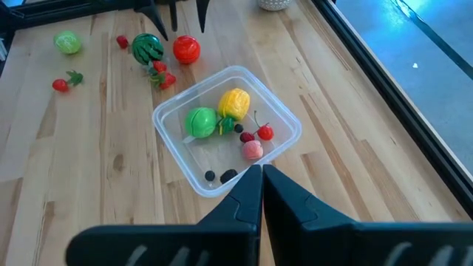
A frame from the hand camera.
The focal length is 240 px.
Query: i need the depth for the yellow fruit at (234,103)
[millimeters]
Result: Looking through the camera, the yellow fruit at (234,103) is about 391 millimeters away.
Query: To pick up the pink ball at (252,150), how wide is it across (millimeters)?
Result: The width across the pink ball at (252,150) works out to 31 millimeters.
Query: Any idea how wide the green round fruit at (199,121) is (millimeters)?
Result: For the green round fruit at (199,121), the width is 53 millimeters.
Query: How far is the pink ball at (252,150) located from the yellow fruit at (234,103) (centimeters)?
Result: Measured point to point, the pink ball at (252,150) and the yellow fruit at (234,103) are 8.2 centimeters apart.
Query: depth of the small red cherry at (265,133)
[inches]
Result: Looking through the camera, the small red cherry at (265,133) is about 15.4 inches away.
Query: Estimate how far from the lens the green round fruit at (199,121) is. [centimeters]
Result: From the lens, the green round fruit at (199,121) is about 38.2 centimeters away.
